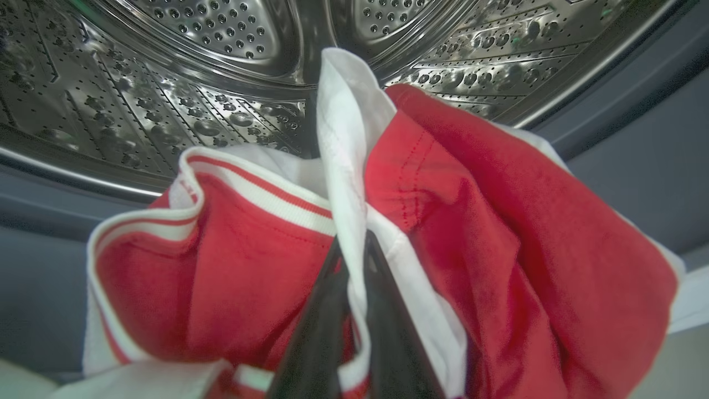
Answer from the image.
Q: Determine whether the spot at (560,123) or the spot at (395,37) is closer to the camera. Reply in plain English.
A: In this photo, of the spot at (560,123) and the spot at (395,37), the one closer to the camera is the spot at (560,123).
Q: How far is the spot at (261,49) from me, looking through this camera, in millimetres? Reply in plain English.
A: The distance from the camera to the spot at (261,49) is 352 millimeters.
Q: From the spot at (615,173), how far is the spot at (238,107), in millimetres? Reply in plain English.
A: The estimated distance from the spot at (238,107) to the spot at (615,173) is 347 millimeters.
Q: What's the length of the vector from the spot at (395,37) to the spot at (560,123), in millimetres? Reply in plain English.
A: The spot at (560,123) lies at a distance from the spot at (395,37) of about 306 millimeters.
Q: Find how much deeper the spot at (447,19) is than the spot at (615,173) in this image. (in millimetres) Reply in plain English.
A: From the viewpoint, the spot at (447,19) is farther than the spot at (615,173) by approximately 240 millimeters.
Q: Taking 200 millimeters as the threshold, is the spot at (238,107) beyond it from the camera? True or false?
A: True.
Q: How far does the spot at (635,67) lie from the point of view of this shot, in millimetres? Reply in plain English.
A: The z-distance from the camera to the spot at (635,67) is 96 millimeters.
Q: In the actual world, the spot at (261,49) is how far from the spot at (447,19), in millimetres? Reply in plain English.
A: The spot at (447,19) lies at a distance from the spot at (261,49) of about 240 millimeters.
